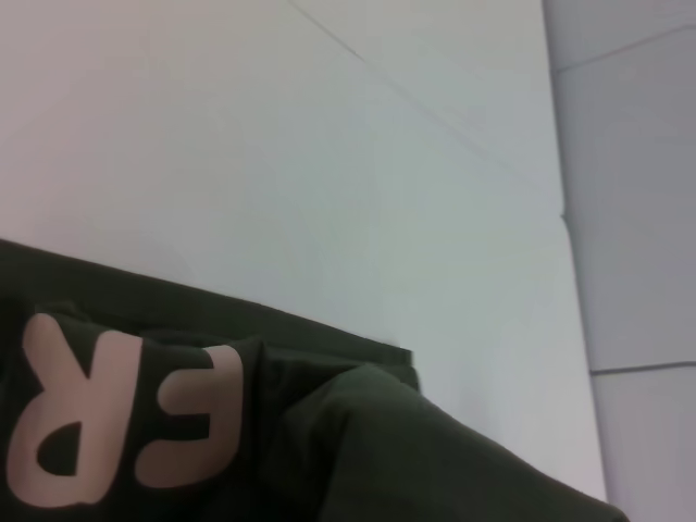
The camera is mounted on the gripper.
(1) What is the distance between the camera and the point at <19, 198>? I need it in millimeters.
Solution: 223
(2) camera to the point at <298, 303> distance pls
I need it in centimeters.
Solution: 33.3
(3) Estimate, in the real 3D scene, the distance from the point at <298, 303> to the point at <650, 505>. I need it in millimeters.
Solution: 549
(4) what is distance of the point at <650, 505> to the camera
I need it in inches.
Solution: 27.3
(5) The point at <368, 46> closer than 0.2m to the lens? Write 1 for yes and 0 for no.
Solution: 0
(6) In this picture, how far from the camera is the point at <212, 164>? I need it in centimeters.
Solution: 30.2
